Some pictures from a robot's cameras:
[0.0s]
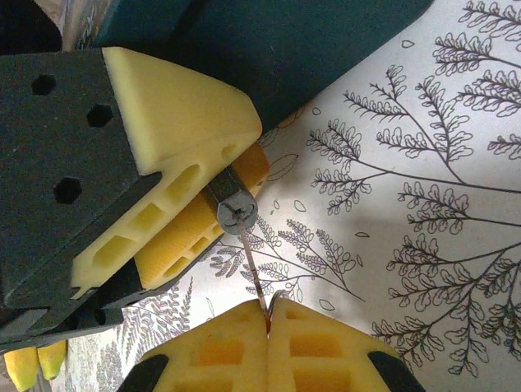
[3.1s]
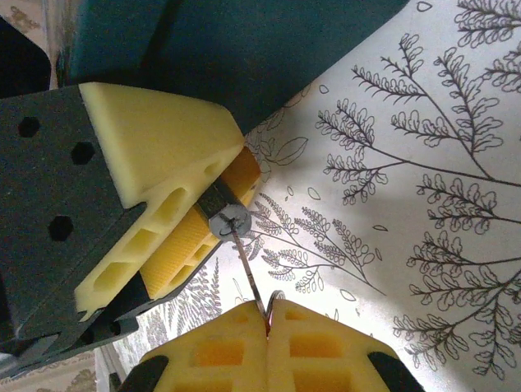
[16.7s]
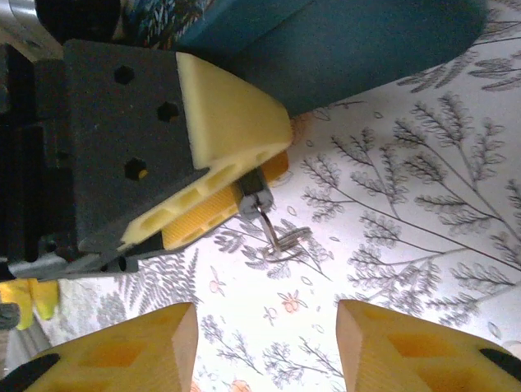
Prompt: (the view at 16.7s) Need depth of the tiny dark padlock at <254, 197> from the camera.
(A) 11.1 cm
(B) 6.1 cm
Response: A

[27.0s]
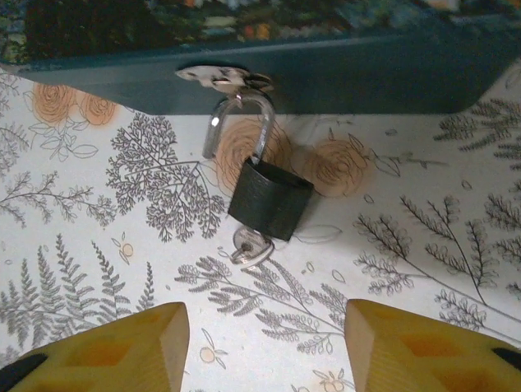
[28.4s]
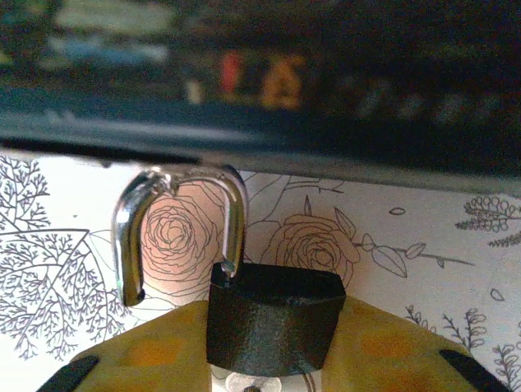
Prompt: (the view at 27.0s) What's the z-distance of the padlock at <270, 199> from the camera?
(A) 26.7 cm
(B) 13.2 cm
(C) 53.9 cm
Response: B

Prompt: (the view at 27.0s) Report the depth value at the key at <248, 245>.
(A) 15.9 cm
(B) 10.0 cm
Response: A

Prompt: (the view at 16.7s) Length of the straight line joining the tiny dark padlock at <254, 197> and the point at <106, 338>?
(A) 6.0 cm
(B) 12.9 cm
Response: A

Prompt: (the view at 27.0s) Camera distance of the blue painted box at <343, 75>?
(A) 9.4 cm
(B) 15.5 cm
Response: A

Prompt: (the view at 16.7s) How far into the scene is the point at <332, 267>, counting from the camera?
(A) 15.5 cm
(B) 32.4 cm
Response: A

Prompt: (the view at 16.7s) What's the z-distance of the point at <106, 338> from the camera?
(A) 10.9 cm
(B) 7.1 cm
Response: B

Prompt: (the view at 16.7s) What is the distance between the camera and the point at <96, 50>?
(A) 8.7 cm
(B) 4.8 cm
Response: A

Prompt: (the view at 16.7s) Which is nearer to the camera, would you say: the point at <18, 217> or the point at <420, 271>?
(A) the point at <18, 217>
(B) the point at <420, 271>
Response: A

